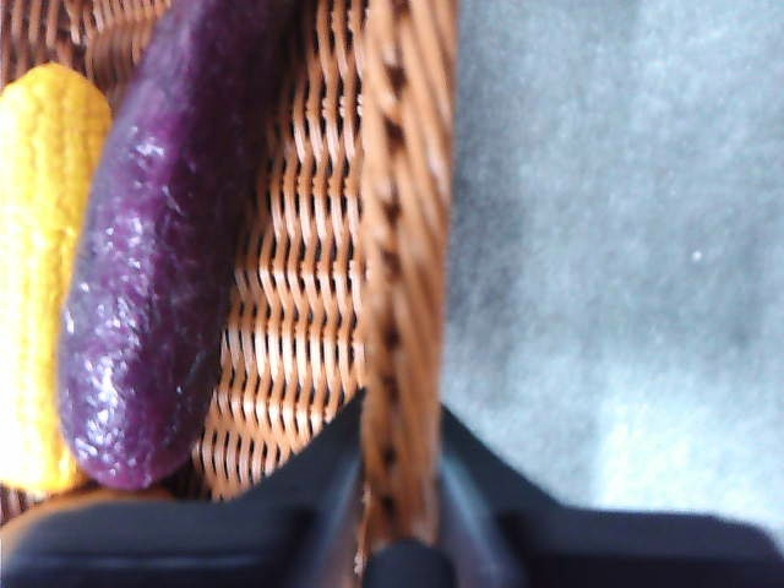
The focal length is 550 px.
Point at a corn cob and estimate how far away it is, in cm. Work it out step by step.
Location: (36, 244)
Endpoints: (55, 64), (55, 494)
Apparent size = 494 - 64 = 430 px
Actual size ≈ 13.2 cm
Distance = focal length · actual size / apparent size = 550 · 13.2 / 430 = 16.9 cm
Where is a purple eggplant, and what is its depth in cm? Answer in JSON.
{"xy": [159, 244], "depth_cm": 14.3}
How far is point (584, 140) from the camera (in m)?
0.14
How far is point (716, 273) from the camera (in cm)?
13.4
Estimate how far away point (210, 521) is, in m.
0.06
